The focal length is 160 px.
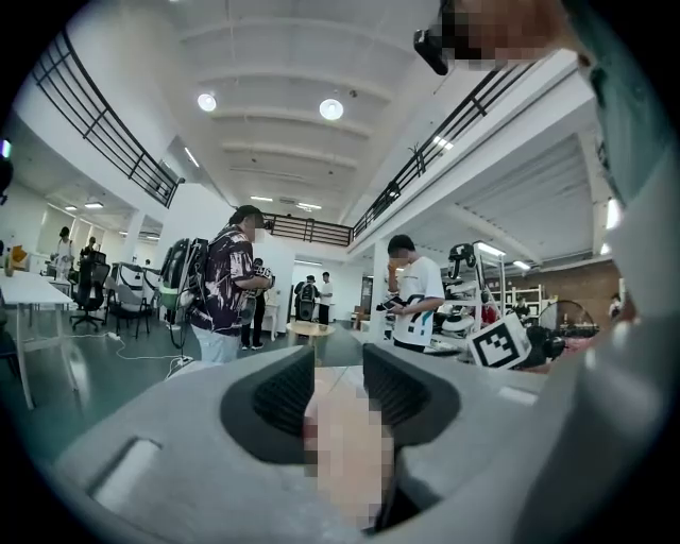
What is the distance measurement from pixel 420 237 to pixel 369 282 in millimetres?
2924

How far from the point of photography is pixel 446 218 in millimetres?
2553

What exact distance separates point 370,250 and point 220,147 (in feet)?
20.986

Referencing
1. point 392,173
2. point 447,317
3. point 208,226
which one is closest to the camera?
point 447,317

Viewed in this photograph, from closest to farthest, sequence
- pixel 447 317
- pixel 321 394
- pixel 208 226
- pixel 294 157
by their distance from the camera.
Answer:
pixel 321 394
pixel 447 317
pixel 208 226
pixel 294 157

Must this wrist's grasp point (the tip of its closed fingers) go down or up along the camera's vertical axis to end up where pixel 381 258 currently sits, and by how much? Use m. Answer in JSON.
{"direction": "up", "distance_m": 0.299}

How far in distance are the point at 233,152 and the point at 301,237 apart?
13.767ft

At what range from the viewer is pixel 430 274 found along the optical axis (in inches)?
43.63

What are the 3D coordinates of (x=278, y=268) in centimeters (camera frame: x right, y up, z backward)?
(-142.0, 4.6, -353.4)

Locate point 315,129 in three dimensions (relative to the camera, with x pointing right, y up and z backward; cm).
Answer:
(-79.5, 436.4, -396.2)

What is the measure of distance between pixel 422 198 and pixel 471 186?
2.370 feet

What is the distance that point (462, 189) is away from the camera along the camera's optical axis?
4.791ft

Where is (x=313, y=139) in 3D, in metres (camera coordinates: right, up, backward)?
(-0.875, 4.262, -4.333)

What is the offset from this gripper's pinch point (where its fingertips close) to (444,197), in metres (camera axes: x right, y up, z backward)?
(1.255, 0.947, -1.543)

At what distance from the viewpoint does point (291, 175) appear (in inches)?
229.64

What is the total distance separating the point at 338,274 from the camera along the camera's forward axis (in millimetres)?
5854

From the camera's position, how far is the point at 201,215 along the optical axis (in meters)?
3.007

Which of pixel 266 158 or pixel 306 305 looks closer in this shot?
pixel 306 305

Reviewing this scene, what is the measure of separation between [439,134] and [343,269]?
482.1 centimetres

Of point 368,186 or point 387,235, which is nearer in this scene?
point 387,235

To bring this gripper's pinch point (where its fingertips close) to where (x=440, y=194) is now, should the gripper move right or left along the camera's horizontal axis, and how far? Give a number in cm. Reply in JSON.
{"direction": "right", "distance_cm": 122.8}

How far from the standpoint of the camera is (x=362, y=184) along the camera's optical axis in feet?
16.952

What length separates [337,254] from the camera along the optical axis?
553.0cm

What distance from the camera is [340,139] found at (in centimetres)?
433.9

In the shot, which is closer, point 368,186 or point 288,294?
point 288,294

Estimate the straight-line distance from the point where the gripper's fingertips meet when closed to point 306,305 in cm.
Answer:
344.4

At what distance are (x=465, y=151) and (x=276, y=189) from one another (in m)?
7.238
